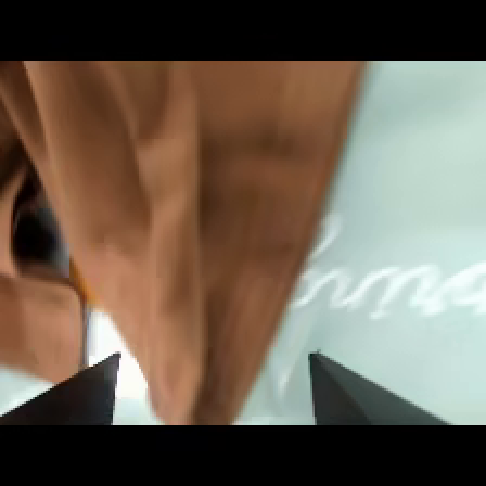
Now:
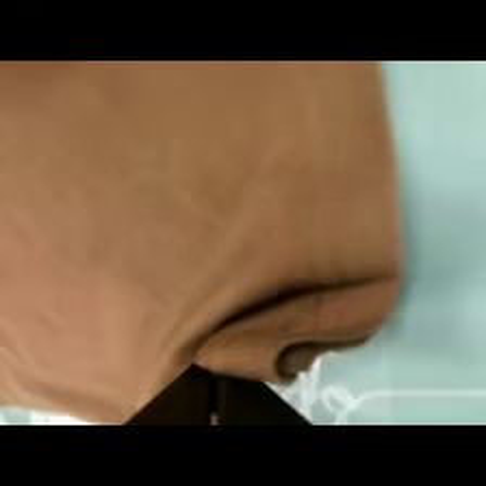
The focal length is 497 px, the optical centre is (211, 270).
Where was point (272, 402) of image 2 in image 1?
on the gripper
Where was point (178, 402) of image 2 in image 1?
on the gripper
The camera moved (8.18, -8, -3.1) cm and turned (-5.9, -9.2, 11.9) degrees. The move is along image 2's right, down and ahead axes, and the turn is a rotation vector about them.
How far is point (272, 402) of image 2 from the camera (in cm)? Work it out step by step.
Match in image 1: it moves with the camera, so can't triangulate
Depth by eye: about 14.5 cm
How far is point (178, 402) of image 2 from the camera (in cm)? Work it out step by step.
Match in image 1: it moves with the camera, so can't triangulate
Depth by eye: about 14.4 cm
